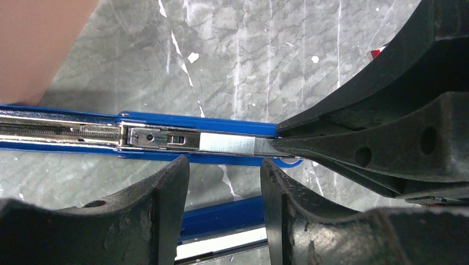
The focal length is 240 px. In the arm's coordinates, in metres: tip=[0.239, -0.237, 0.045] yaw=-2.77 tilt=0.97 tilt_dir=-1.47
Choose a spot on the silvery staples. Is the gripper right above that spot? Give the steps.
Silvery staples: pixel (227, 142)
Going straight down, the gripper lands at: (212, 158)
Error right in the image ≈ 0.006 m
Error up in the image ≈ 0.012 m
Image right, in the arm's axes = (cos(yaw), sin(yaw)) = (cos(-2.77), sin(-2.77)) = (-0.932, -0.363)
Image up, in the arm's axes = (-sin(yaw), cos(yaw)) = (0.363, -0.932)
Move = error right × image right + error up × image up = 0.006 × (-0.932, -0.363) + 0.012 × (0.363, -0.932) = (-0.001, -0.013) m
Target = tip + move = (0.239, -0.237) + (-0.001, -0.013) = (0.238, -0.250) m
Length of the move = √((-0.001)² + (-0.013)²) = 0.013 m
Lined up (within 0.02 m)? 0.013 < 0.02, so yes
